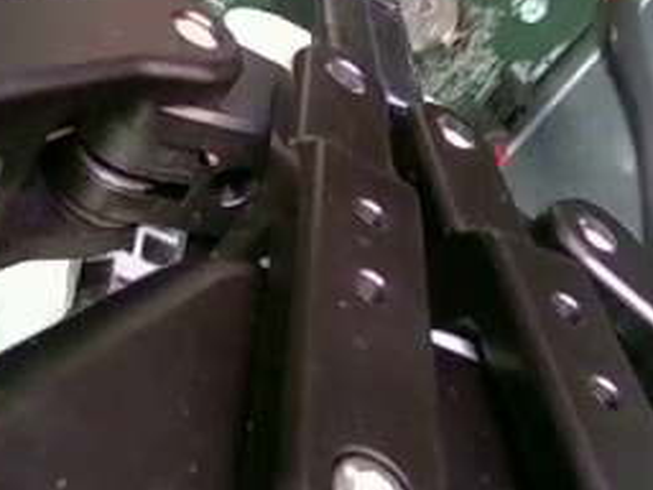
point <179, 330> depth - 3.2 inches
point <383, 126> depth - 4.8 inches
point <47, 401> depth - 2.7 inches
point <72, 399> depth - 2.7 inches
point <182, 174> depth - 4.4 inches
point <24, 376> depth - 2.7 inches
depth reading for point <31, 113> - 3.6 inches
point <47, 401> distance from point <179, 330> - 0.6 inches
